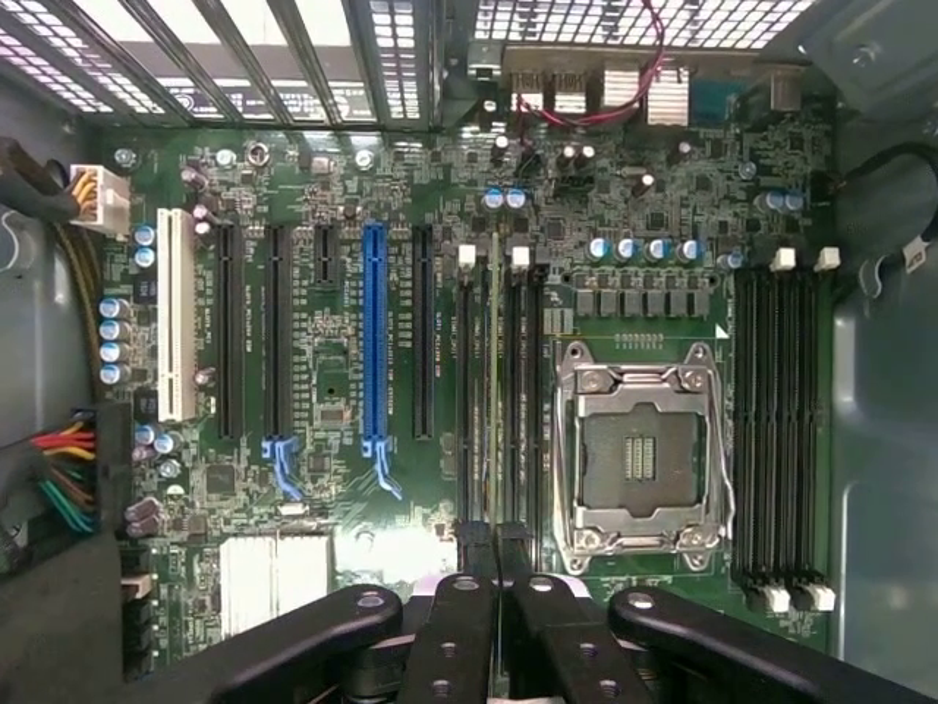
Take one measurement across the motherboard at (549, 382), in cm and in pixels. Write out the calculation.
Real size ≈ 31.8 cm
Edge pixels: (109, 394), (828, 375)
Apparent size = √((828 − 109)² + (394 − 375)²) = 719 px
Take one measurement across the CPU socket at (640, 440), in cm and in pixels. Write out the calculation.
Real size ≈ 8.2 cm
Edge pixels: (639, 364), (643, 550)
Apparent size = √((643 − 639)² + (550 − 364)²) = 186 px
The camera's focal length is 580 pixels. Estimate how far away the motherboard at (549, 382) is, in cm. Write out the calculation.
Distance = focal length × real size / apparent size = 580 × 31.8 / 719 = 25.7 cm
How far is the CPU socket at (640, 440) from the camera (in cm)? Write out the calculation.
Distance = focal length × real size / apparent size = 580 × 8.2 / 186 = 25.6 cm
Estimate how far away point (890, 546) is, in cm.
23.3
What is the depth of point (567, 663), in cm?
7.9
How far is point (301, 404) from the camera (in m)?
0.249
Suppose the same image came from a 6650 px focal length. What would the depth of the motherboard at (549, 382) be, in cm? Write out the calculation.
Distance = focal length × real size / apparent size = 6650 × 31.8 / 719 = 294.1 cm
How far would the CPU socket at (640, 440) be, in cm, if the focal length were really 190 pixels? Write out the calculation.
Distance = focal length × real size / apparent size = 190 × 8.2 / 186 = 8.4 cm
